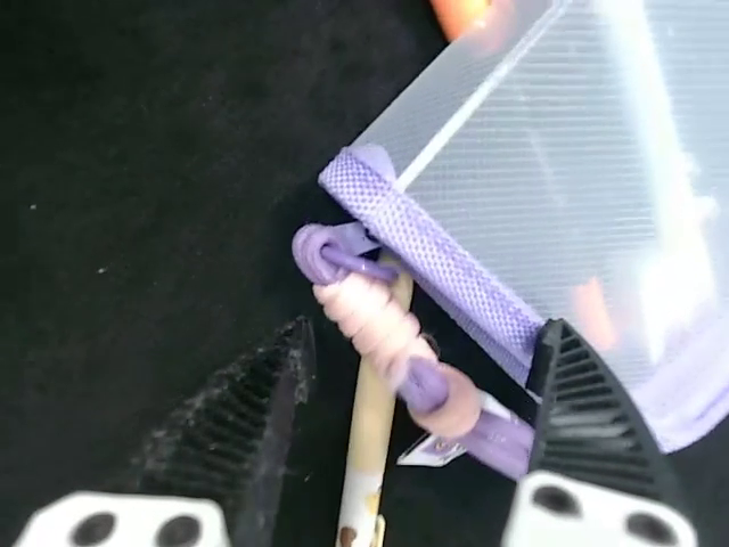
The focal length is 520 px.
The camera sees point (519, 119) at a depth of 15 cm.
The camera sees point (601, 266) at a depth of 16 cm.
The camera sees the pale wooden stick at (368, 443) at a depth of 14 cm.
